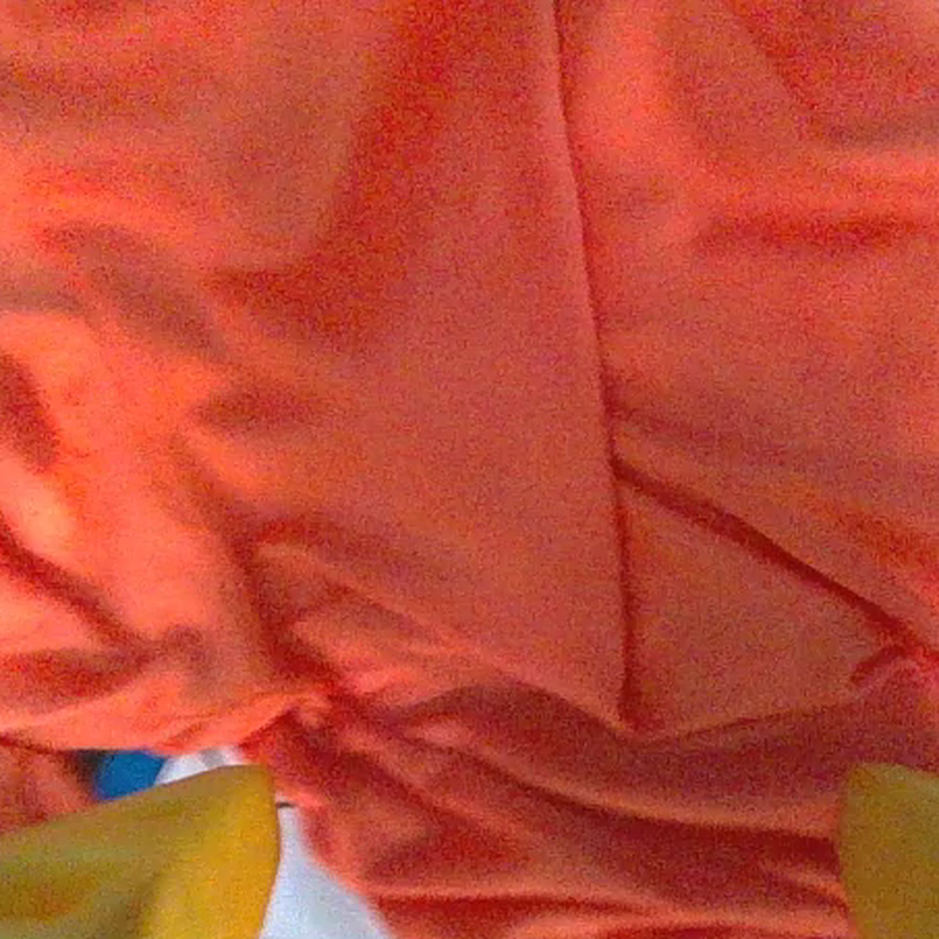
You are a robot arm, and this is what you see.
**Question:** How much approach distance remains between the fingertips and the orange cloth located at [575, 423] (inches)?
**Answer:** 1.3

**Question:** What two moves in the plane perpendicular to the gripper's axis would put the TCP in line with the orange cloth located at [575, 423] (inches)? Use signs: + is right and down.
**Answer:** [0.1, -1.3]

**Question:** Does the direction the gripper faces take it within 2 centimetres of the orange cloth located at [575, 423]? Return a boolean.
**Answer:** false

